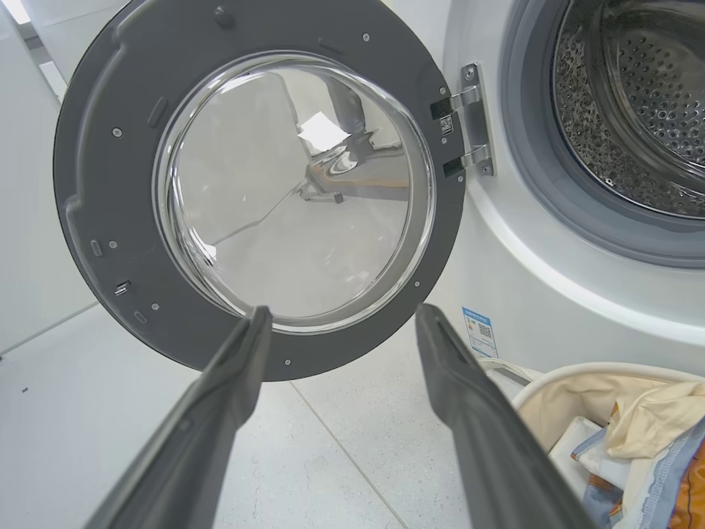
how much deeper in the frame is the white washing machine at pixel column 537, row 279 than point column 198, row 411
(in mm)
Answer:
465 mm
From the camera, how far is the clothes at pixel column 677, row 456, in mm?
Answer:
314 mm
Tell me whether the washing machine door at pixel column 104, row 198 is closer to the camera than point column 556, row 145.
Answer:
Yes
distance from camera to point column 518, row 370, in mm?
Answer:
687 mm
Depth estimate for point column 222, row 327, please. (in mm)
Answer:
440 mm
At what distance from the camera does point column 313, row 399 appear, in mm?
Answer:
869 mm
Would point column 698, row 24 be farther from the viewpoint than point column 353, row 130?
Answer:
Yes
